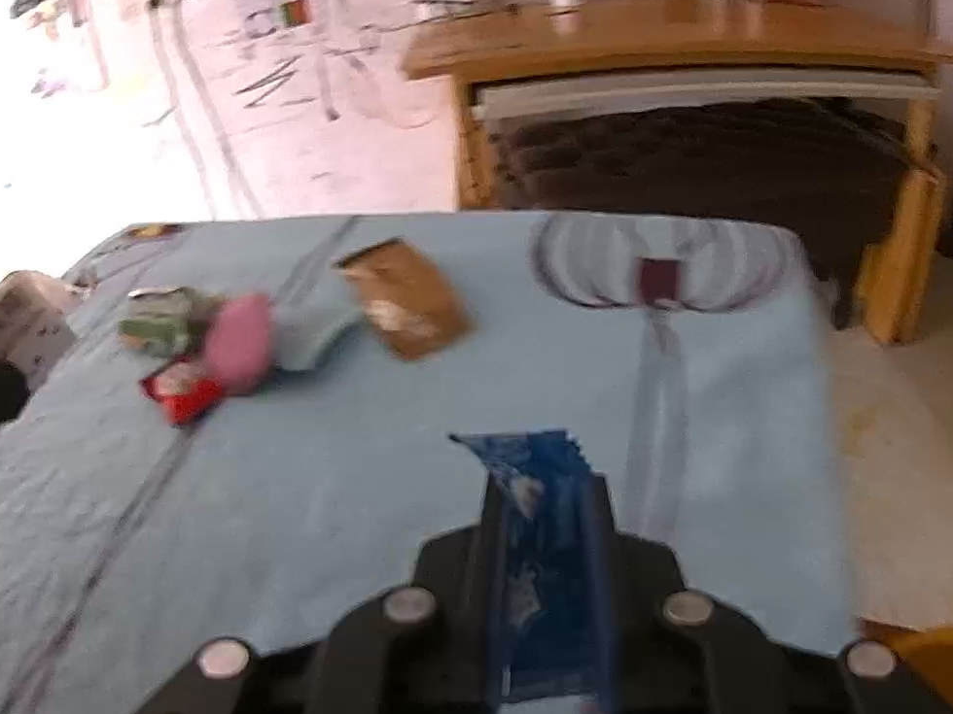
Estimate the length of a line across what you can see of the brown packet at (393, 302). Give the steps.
True span ≈ 4.3 cm
Opposite edges: (368, 318), (441, 273)
Apparent span = √((441 - 368)² + (318 - 273)²) = 86 px
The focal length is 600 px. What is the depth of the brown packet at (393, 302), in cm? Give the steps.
Depth = focal length × true span / apparent span = 600 × 4.3 / 86 = 30.0 cm
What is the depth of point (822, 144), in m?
1.134
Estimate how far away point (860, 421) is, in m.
1.158
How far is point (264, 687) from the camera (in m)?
0.064
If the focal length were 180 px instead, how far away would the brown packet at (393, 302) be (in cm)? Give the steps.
Depth = focal length × true span / apparent span = 180 × 4.3 / 86 = 9.0 cm
